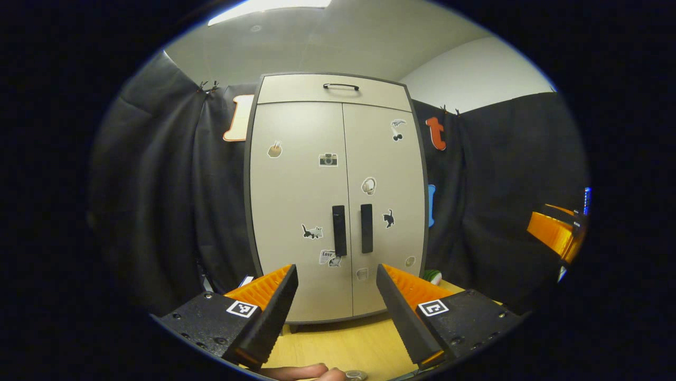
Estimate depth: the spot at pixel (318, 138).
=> approx. 0.408 meters
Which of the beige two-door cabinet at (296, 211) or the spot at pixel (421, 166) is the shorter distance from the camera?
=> the beige two-door cabinet at (296, 211)
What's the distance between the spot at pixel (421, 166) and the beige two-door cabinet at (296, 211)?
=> approx. 0.384 meters
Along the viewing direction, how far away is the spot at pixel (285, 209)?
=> approx. 0.389 meters
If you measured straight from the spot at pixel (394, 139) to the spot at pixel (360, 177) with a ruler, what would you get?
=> approx. 0.164 meters
